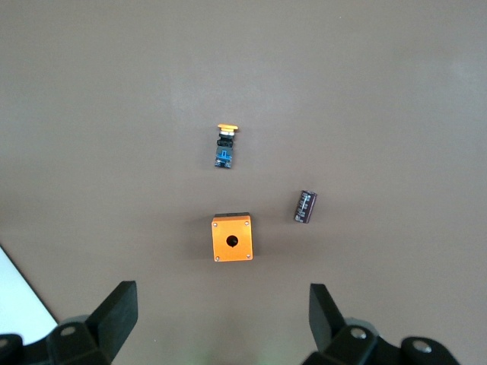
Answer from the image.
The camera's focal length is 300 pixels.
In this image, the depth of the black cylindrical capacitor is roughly 58 cm.
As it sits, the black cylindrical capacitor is 3 cm tall.
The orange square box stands 6 cm high.
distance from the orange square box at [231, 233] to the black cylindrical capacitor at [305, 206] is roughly 15 cm
